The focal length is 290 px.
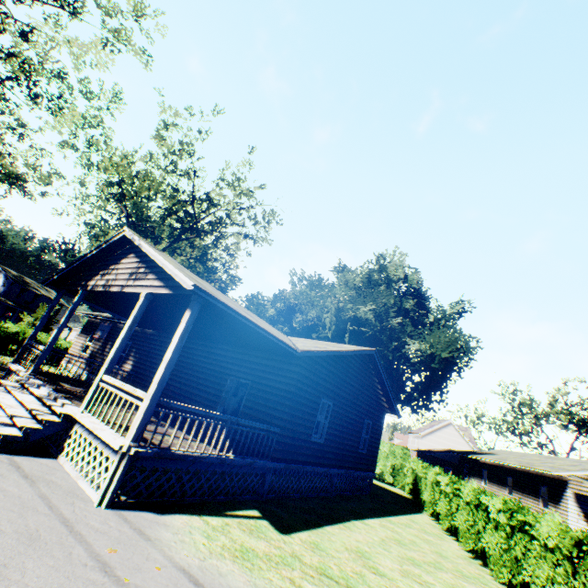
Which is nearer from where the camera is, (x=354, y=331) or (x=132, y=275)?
(x=132, y=275)

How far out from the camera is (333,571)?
611cm

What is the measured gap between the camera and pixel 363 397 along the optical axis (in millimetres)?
15125

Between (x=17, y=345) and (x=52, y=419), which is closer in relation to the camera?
(x=52, y=419)

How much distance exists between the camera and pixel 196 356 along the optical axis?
13836mm

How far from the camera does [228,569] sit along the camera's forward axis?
496cm

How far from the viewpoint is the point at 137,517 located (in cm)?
562

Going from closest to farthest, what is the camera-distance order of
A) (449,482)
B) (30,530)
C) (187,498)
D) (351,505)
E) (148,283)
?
(30,530)
(187,498)
(148,283)
(351,505)
(449,482)

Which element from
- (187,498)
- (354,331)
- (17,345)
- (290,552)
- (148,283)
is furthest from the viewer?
(354,331)

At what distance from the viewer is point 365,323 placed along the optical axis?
107ft

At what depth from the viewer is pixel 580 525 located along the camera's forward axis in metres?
19.6

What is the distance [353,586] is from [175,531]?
3.63 m

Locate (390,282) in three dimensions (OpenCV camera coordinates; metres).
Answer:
(13.78, -1.65, 42.19)

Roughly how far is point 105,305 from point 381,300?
3383cm

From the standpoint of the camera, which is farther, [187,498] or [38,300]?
[38,300]

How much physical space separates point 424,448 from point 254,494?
2399 inches

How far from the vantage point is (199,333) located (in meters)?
12.7

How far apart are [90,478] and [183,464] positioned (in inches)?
72.2

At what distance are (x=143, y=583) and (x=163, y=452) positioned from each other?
253 centimetres

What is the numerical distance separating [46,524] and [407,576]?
7777 mm

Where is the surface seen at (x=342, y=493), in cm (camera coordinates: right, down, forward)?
(224, 926, 1362)

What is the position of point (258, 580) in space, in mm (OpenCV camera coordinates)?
(-595, 4814, 4945)

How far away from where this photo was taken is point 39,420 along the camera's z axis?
856 cm
